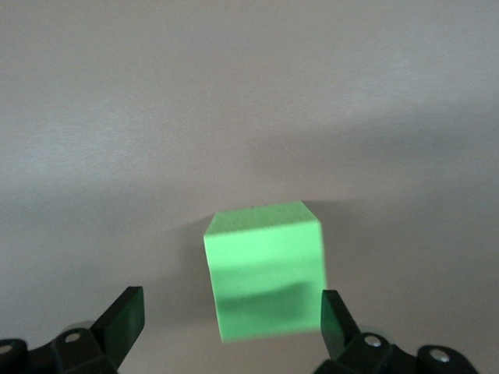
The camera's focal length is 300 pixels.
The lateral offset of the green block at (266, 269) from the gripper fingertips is 0.7in right.
